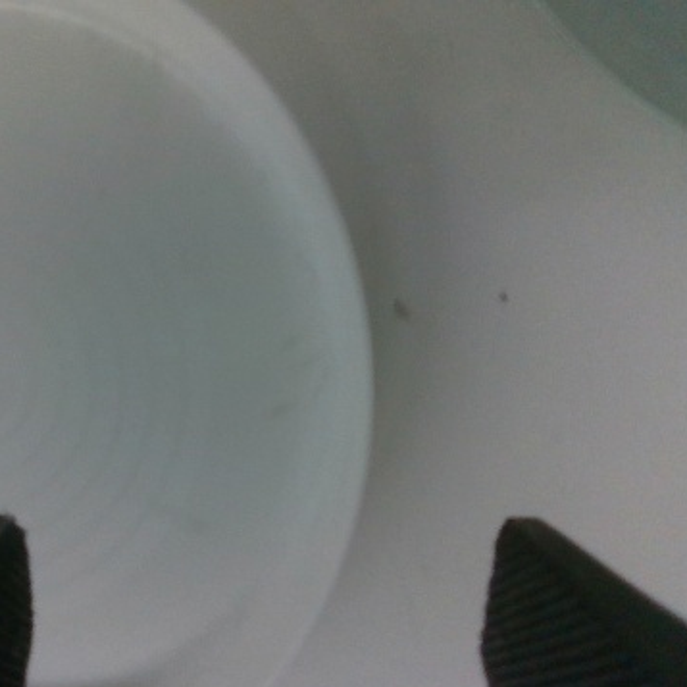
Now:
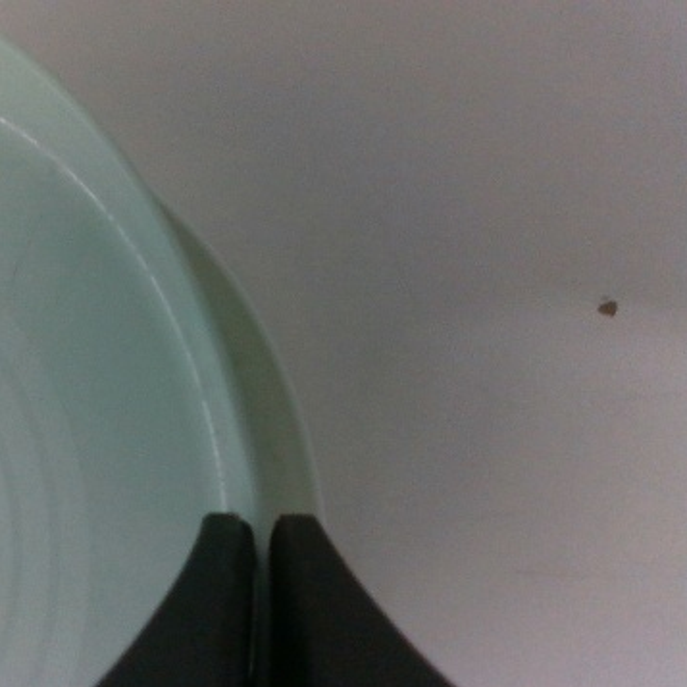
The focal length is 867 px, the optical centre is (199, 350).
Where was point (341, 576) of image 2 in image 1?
on the gripper
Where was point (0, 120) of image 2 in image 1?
out of view
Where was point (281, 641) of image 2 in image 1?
on the gripper
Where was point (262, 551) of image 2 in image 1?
on the gripper
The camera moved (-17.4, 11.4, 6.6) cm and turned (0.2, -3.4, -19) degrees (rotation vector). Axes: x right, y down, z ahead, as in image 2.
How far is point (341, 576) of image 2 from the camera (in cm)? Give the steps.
In image 1: it moves with the camera, so can't triangulate
Depth by eye ≈ 9.8 cm
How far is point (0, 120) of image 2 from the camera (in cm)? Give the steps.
In image 1: out of view, so can't triangulate
Depth by eye ≈ 17.8 cm
